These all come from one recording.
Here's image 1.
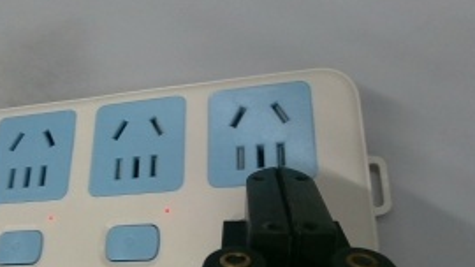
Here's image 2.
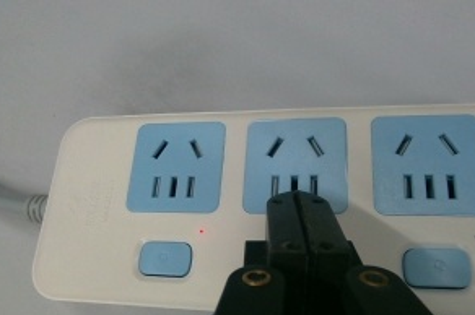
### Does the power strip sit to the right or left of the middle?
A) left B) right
B)

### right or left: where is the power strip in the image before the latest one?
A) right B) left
B)

